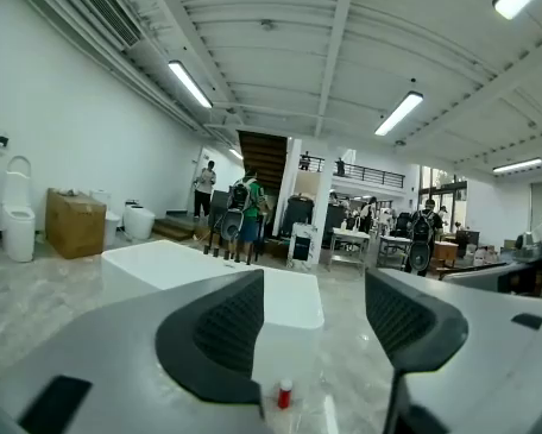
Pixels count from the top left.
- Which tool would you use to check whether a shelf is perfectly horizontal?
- A spirit level
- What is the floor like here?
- It is a shiny, pale grey floor.
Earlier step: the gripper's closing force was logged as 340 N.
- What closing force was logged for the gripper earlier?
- The logged closing force was 340 N.
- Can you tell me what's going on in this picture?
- Beyond two dark gripper fingers, a large white tub stands in a bright hall with toilets and a cardboard box to the left, and several people stand farther back, some wearing equipment on their backs.
- Which one's nearer, point 249,145 or point 202,268?
- Point 202,268.
- Find out if point 181,67 is farther than 3.7 feet from the camera
True or false?
- True.
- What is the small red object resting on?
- On the floor
